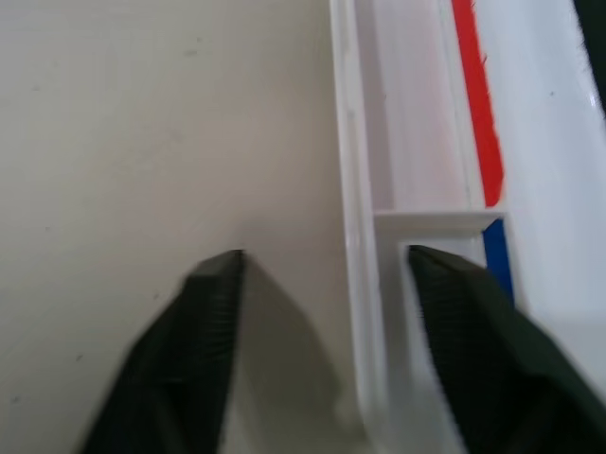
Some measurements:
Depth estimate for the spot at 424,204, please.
That's 11.0 centimeters.
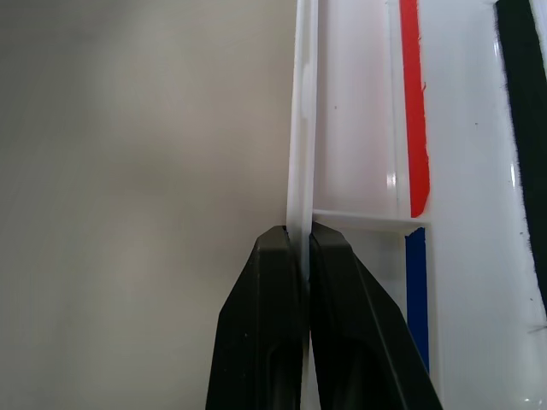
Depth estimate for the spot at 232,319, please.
That's 6.3 centimeters.
